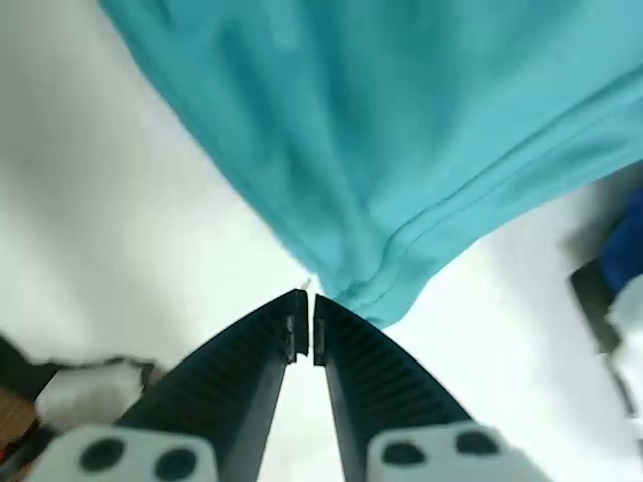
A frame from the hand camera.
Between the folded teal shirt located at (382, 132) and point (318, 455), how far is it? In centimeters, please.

20.2

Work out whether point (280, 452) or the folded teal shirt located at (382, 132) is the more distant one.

point (280, 452)

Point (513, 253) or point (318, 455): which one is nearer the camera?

point (513, 253)

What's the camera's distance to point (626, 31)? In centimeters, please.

12.9

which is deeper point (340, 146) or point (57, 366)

point (57, 366)

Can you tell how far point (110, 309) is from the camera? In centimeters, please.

22.6

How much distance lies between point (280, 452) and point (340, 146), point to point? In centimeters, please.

19.9

